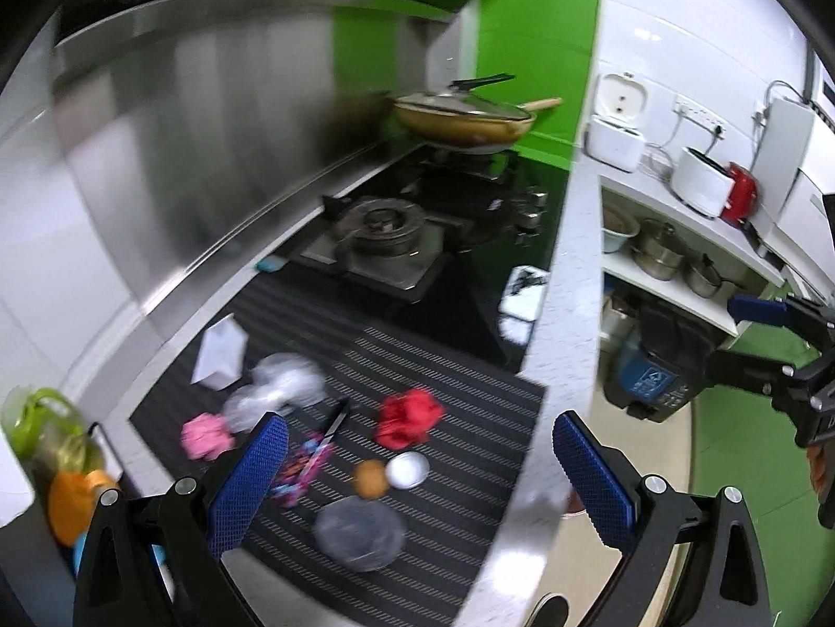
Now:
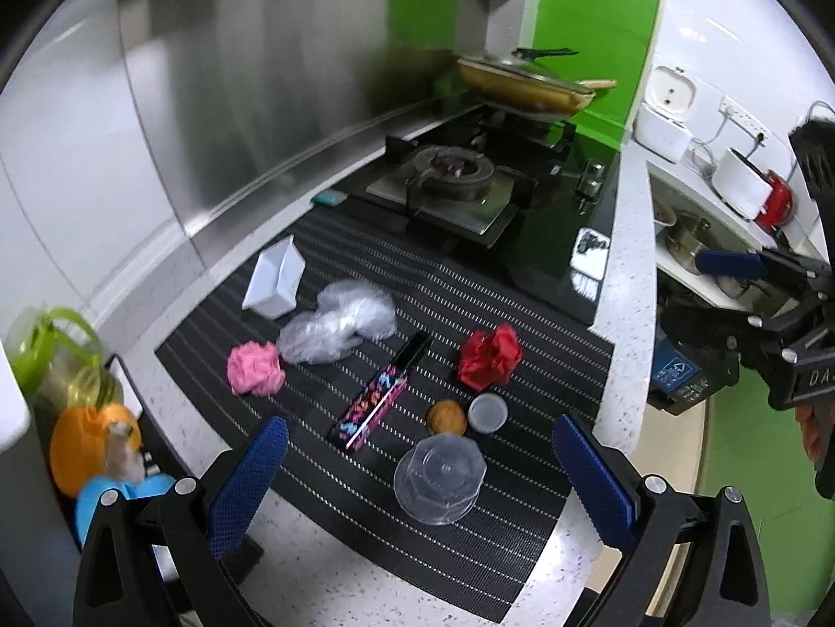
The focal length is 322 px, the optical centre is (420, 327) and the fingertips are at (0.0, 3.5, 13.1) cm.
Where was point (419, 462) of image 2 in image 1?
[329, 524]
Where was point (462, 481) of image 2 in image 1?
[369, 541]
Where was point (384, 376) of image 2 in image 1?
[309, 443]
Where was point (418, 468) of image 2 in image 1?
[329, 529]
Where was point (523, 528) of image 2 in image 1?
[450, 572]
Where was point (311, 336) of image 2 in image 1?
[247, 410]
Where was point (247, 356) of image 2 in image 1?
[198, 428]
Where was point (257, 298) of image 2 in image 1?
[204, 373]
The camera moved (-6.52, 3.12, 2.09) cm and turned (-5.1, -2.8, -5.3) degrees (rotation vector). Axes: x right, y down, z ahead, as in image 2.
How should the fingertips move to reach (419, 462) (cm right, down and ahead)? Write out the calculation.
Same point in image 1: (329, 524)
Lens distortion: too large to triangulate
Estimated depth ≈ 17.7 cm
Right of the camera ≈ -0.1 cm
Down from the camera ≈ 7.9 cm
From the fingertips = (right, down, depth) - fingertips = (-0.1, 7.9, 17.7) - (0.0, 3.5, 13.1) = (-0.1, 4.4, 4.6) cm
Between the fingers? no
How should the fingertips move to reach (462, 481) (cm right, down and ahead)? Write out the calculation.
Same point in image 1: (369, 541)
Lens distortion: too large to triangulate
Estimated depth ≈ 17.2 cm
Right of the camera ≈ 2.5 cm
Down from the camera ≈ 9.0 cm
From the fingertips = (right, down, depth) - fingertips = (2.5, 9.0, 17.2) - (0.0, 3.5, 13.1) = (2.5, 5.5, 4.1) cm
Between the fingers? no
